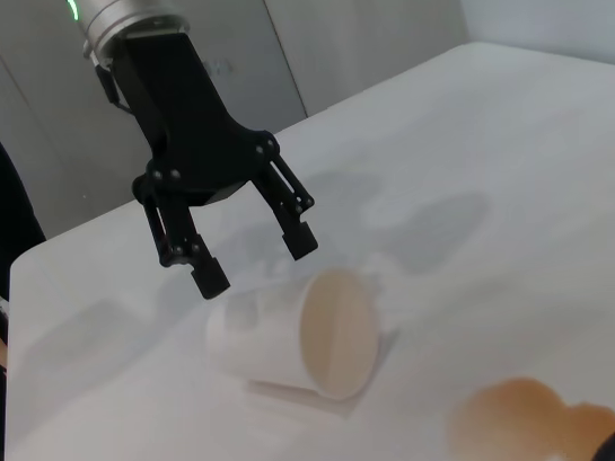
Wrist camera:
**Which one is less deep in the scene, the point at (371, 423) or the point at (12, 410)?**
The point at (371, 423).

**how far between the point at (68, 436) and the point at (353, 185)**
Roughly 31.7 centimetres.

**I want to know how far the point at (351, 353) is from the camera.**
Roughly 40.2 centimetres.

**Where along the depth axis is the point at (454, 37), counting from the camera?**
Roughly 100.8 centimetres.

